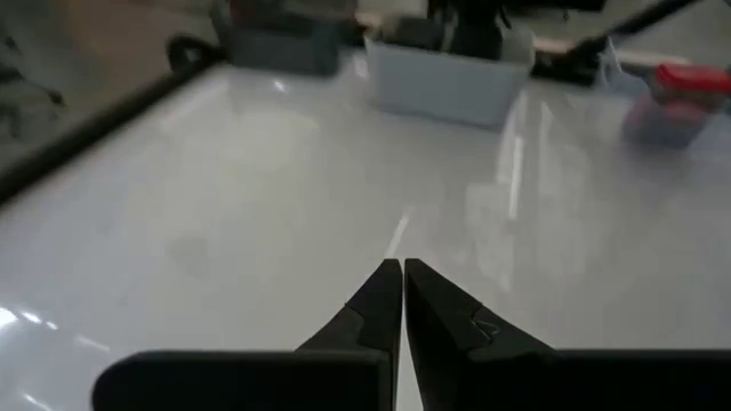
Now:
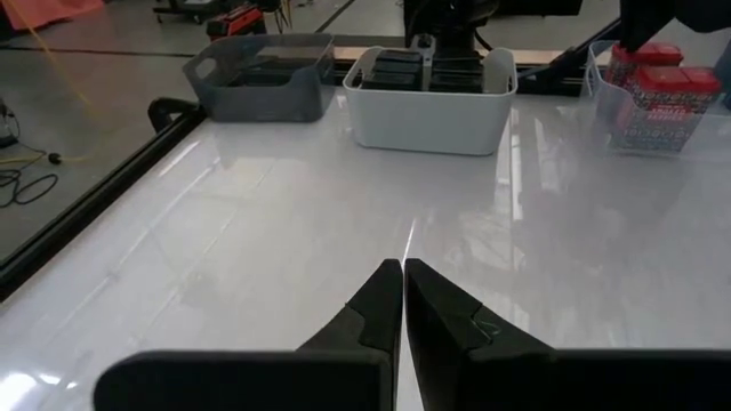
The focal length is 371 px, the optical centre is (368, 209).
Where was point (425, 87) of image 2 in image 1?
[445, 55]
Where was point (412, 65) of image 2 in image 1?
[435, 29]
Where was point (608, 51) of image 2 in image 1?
[625, 44]
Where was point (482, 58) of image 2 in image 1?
[502, 34]
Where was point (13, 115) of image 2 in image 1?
[17, 48]
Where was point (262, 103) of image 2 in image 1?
[280, 52]
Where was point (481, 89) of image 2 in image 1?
[498, 59]
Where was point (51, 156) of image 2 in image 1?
[54, 95]
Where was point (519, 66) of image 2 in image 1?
[537, 50]
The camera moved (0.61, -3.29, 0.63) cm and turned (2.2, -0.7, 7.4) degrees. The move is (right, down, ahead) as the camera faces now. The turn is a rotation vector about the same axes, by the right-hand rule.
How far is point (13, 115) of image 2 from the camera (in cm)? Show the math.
Same point in image 1: (17, 48)
Lens distortion: small
With the camera's turn undone = (17, 48) rotated by (-2.2, 0.7, -7.4) degrees = (14, 111)
Parallax in y = 111 - 115 = -4 px, too small to triangulate
Depth ≈ 258.7 cm
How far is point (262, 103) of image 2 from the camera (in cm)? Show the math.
Same point in image 1: (280, 52)
Lens distortion: small
With the camera's turn undone = (280, 52) rotated by (-2.2, 0.7, -7.4) degrees = (268, 81)
Parallax in y = 81 - 103 = -22 px
Pixels from centre = 81 - 209 = -128 px
Depth = (focal length × move down - pixels from centre × move ahead) / parallax = (371 × (-3.29) - (-128) × 0.63) / (-22) = (-1220.59 - (-80.64)) / (-22) = -1139.95 / (-22) = 51.8 cm
